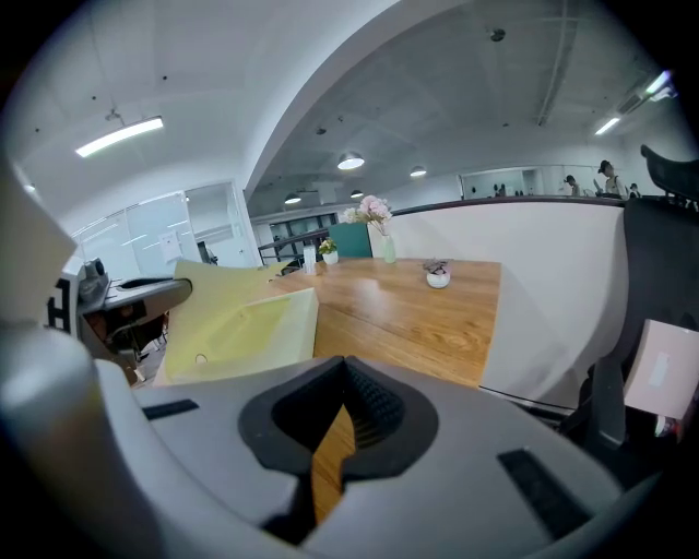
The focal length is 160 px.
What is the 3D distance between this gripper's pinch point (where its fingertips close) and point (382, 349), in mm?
188

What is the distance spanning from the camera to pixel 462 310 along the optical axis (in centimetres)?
30.3

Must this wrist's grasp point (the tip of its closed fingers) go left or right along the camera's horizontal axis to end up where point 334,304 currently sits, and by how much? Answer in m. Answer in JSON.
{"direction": "left", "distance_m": 0.031}

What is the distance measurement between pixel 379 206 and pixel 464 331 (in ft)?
1.56

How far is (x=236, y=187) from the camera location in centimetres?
248.6

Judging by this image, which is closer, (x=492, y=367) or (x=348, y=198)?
(x=492, y=367)

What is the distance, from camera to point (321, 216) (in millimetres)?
5328

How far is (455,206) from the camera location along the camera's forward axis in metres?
0.51

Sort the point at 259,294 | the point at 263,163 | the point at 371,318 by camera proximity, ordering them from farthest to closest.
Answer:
the point at 263,163 → the point at 259,294 → the point at 371,318

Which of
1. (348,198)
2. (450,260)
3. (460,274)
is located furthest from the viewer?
(348,198)

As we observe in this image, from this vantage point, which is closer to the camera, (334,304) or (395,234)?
(334,304)

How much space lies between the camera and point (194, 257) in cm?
222.9

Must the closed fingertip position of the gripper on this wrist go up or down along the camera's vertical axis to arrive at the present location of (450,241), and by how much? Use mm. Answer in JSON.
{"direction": "up", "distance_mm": 185}

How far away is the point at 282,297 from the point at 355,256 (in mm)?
679

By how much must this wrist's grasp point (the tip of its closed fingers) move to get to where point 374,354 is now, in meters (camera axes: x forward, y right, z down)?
(0.156, 0.051, 0.080)

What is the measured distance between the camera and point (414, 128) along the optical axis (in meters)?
2.95

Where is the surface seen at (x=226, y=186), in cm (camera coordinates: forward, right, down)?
(253.8, -234.7, -174.3)

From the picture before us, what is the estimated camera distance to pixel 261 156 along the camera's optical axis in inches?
67.62

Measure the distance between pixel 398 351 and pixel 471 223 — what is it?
526 millimetres

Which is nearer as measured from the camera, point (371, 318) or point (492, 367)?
point (492, 367)

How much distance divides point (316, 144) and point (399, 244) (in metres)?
4.02

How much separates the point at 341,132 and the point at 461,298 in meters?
4.16

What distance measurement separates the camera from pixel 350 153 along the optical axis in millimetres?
2593

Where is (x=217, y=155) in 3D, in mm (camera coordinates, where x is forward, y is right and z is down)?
(2104, -2340, -2172)

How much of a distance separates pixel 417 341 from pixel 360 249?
0.75 m

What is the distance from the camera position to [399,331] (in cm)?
30.0

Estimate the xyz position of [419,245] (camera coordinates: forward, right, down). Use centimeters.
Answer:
(67.1, 31.0, -13.3)
